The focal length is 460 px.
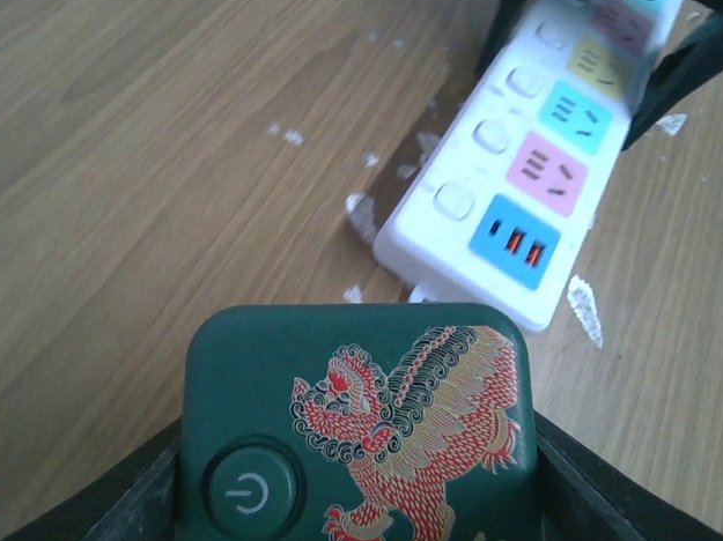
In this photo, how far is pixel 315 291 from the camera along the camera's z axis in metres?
0.196

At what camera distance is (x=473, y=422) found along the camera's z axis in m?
0.075

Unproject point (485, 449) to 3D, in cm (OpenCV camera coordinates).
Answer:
(2.0, 2.9, 7.4)

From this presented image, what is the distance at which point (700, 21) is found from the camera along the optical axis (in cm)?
33.3

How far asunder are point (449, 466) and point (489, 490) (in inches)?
0.45

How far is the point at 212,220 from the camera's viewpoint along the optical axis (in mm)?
197

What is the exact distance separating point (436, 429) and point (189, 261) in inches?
5.70

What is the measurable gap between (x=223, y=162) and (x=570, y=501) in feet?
0.617

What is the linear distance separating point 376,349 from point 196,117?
0.584 feet

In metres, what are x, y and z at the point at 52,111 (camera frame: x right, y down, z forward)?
(-0.135, -0.070, 0.196)

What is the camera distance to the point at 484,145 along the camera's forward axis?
0.675 feet

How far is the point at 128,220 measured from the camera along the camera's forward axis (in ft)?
0.617

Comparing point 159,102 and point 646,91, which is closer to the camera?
point 159,102

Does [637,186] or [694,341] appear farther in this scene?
[637,186]

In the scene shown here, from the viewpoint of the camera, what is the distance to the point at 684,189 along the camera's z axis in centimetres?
27.0

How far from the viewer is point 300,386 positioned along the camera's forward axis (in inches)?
2.97

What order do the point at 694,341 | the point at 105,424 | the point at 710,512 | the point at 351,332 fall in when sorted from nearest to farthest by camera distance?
the point at 351,332, the point at 105,424, the point at 710,512, the point at 694,341
